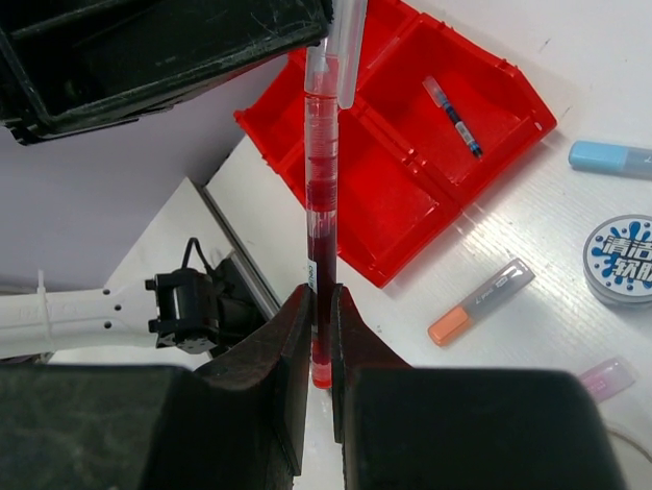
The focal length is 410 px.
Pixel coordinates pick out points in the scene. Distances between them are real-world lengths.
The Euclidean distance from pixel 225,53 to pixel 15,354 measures 0.40 metres.
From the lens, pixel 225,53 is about 0.11 metres away.
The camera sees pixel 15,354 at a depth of 0.38 metres.
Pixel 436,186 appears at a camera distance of 0.40 metres.
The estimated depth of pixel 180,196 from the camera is 0.71 metres.
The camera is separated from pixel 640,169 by 0.35 metres.
